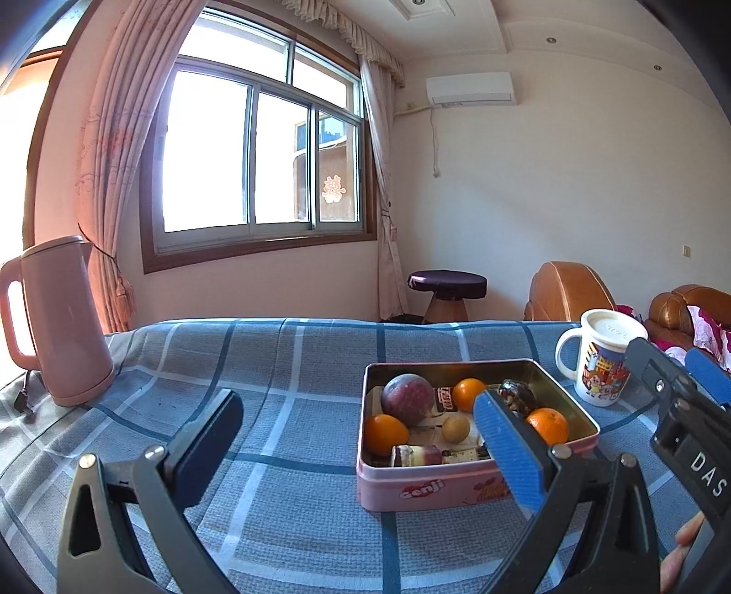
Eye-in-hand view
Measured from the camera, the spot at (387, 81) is 76.2 in away.
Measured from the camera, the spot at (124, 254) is 30.9 in away.
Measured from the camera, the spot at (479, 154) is 77.3 in away.
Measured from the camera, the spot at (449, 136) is 80.6 in away.
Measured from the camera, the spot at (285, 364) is 13.3 in away.
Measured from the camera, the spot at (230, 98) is 42.8 in away.
